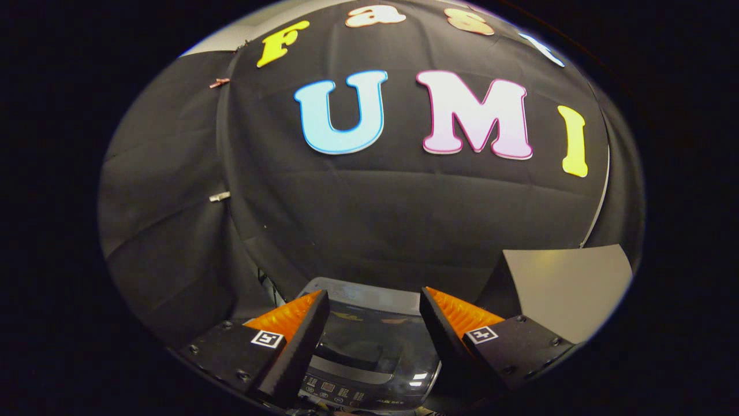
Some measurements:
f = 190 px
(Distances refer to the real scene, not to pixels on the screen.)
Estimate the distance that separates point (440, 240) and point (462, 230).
~8.2 cm
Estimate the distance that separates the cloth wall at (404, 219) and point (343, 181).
~24.8 cm
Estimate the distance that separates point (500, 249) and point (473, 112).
~53.3 cm
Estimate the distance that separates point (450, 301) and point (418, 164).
~48.8 cm
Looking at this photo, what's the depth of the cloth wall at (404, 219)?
~61.5 cm
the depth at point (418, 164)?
~52.9 cm
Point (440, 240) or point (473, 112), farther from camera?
point (440, 240)
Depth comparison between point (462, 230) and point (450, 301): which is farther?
point (462, 230)
